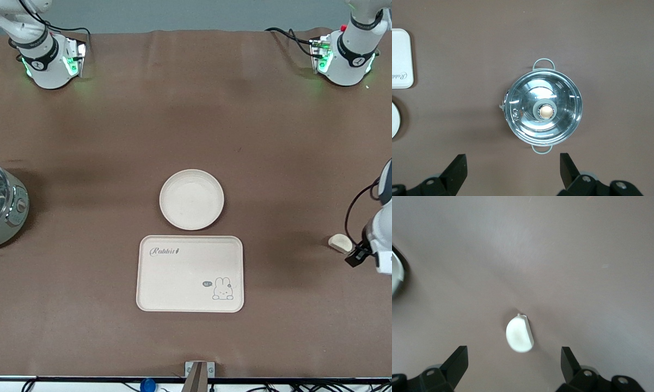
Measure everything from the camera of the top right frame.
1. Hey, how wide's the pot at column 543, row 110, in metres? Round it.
0.24 m
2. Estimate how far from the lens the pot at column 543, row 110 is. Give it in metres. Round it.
0.44 m
